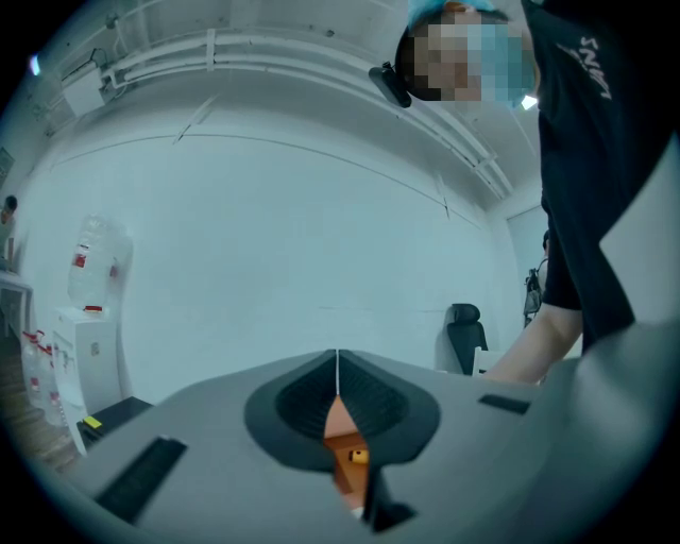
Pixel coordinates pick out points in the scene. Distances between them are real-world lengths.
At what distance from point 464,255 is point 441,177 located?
992 mm

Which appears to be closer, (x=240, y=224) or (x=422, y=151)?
(x=240, y=224)

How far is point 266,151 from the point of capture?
0.863 metres

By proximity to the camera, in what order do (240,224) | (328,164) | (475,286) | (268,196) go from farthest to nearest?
1. (475,286)
2. (328,164)
3. (268,196)
4. (240,224)

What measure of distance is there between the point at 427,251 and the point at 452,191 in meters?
1.176

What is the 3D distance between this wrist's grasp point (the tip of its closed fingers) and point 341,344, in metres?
0.765

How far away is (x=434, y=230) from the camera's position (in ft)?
4.206

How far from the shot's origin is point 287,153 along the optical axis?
0.916 metres

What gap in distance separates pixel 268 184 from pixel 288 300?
0.682 m

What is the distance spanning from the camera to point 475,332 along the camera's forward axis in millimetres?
1050

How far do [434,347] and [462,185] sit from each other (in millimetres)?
2313

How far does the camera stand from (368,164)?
1163 mm

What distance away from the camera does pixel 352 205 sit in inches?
39.66

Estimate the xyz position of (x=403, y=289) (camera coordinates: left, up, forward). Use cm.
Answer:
(-41.6, -11.9, 101.5)

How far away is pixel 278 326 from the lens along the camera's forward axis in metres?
0.712

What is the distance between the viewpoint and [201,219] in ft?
2.157

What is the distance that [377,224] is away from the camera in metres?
1.048

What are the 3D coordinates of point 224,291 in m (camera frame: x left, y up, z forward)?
(0.541, -0.094, 0.651)

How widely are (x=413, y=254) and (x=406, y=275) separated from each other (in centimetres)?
19.3

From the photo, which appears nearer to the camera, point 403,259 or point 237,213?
point 237,213

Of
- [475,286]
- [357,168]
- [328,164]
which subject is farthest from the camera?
[475,286]

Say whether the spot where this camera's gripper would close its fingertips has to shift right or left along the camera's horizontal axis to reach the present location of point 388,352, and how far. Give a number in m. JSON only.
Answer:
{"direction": "right", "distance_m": 0.281}

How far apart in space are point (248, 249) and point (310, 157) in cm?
77.4

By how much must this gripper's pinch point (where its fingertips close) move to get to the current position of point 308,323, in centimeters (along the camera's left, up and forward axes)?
(16.6, -20.5, 65.5)

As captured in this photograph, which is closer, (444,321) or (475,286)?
(444,321)

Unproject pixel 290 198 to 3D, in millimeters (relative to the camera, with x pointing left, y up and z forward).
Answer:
(290, 429, 862)

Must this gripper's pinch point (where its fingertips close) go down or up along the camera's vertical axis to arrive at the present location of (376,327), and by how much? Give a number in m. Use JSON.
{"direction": "down", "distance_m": 0.274}
